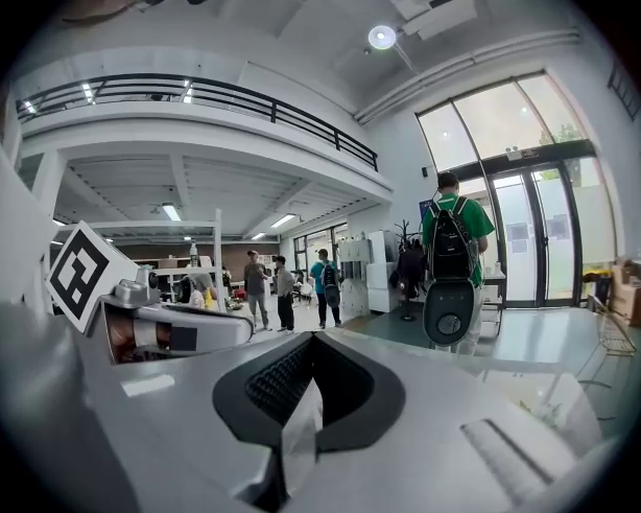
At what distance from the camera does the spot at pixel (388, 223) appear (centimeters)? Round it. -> Around 337 centimeters.
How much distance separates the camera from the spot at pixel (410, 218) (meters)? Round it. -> Around 2.96 meters.
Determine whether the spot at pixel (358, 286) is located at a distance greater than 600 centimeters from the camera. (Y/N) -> N.
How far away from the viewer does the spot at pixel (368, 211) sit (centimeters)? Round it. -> Around 379 centimeters.
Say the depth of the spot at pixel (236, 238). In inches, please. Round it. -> Around 207 inches.
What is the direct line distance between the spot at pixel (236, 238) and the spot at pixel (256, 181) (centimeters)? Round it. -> Around 346 centimeters.
